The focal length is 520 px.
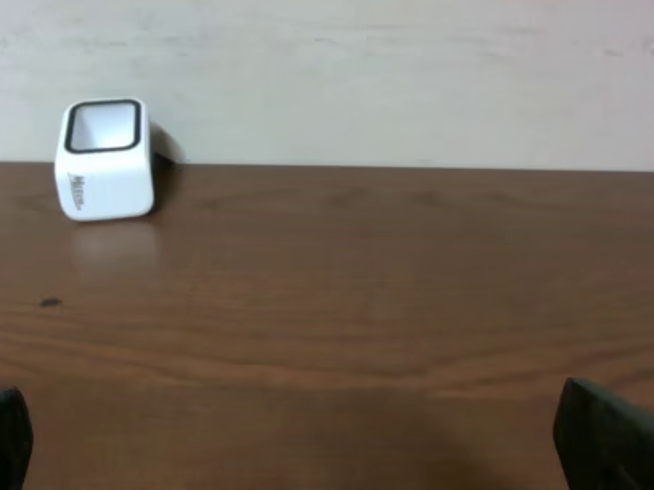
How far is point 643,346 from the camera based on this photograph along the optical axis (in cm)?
36.4

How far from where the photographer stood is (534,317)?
1.270 ft

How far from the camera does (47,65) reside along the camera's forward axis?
0.554 m

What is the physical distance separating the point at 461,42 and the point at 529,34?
0.214ft

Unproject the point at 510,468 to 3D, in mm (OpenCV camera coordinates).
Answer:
(95, 116, 280)

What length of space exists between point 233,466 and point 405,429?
9.8 centimetres

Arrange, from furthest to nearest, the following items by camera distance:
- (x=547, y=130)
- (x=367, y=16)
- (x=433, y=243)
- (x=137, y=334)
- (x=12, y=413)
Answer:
1. (x=547, y=130)
2. (x=367, y=16)
3. (x=433, y=243)
4. (x=137, y=334)
5. (x=12, y=413)

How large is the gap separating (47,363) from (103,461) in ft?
0.312

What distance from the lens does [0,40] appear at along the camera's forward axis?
21.30 inches

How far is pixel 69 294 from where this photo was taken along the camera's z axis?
1.288 feet

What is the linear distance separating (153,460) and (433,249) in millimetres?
285

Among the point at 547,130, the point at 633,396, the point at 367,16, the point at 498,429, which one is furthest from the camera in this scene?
the point at 547,130

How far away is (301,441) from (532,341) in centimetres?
17.6

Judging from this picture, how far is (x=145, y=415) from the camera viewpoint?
0.298 meters

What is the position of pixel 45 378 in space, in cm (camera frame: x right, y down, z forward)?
(-18.0, 8.5, 31.9)

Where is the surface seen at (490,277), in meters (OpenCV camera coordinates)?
(0.130, 0.026, 0.429)

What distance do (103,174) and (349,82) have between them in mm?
271

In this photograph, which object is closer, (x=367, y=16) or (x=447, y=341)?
(x=447, y=341)

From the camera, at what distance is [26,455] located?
9.0 cm

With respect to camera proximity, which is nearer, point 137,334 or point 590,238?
point 137,334

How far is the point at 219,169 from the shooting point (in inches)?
23.63

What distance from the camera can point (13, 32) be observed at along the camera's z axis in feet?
1.761

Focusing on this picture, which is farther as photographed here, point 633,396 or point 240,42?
point 240,42
